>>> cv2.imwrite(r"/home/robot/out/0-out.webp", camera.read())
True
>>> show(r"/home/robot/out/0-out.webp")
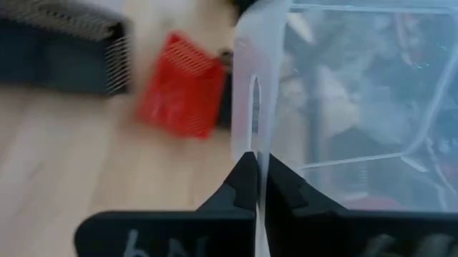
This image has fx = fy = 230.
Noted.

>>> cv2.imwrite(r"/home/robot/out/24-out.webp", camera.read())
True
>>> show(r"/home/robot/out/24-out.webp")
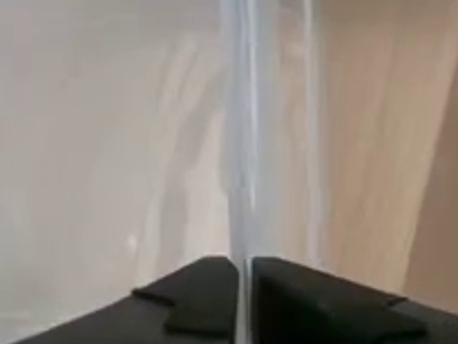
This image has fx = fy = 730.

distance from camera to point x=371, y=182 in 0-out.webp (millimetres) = 226
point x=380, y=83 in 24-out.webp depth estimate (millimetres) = 403
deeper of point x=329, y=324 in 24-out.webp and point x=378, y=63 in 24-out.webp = point x=378, y=63 in 24-out.webp
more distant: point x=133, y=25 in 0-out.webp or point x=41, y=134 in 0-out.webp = point x=133, y=25 in 0-out.webp
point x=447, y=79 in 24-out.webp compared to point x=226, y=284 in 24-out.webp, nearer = point x=226, y=284 in 24-out.webp
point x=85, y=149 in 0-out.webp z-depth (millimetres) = 301
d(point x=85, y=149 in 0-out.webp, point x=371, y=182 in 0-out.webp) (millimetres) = 336
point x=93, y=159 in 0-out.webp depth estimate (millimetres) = 305
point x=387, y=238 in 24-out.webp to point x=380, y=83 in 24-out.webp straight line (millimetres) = 84
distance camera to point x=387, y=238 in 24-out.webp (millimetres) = 390
